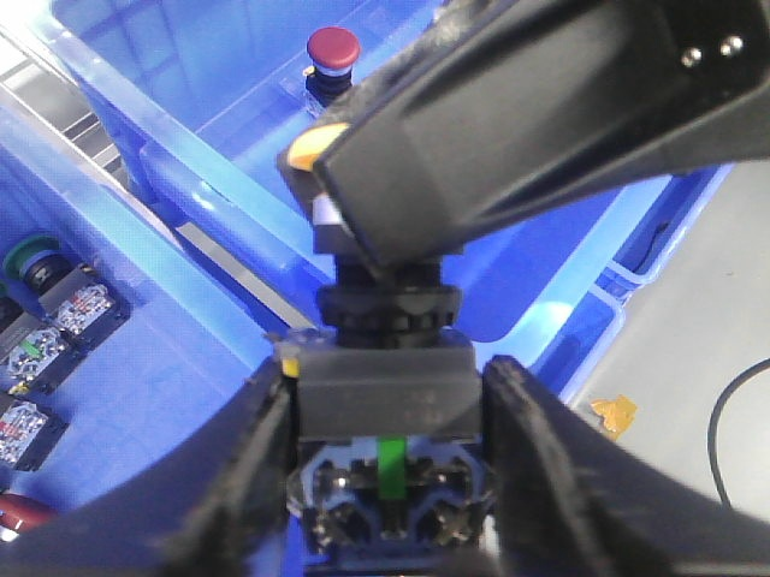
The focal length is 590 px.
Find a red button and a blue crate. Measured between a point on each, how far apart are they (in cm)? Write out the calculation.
Red button: at (332, 47), depth ≈ 42.4 cm
Blue crate: at (170, 367), depth ≈ 39.2 cm
Offset in the image plane ≈ 24.6 cm
Depth offset = 42.4 − 39.2 = 3.2 cm
Straight-line distance = √(offset in the image plane² + depth offset²) = √(24.6² + 3.2²) = 24.8 cm
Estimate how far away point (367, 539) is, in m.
0.102
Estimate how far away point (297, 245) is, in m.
0.255
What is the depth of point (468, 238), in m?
0.090
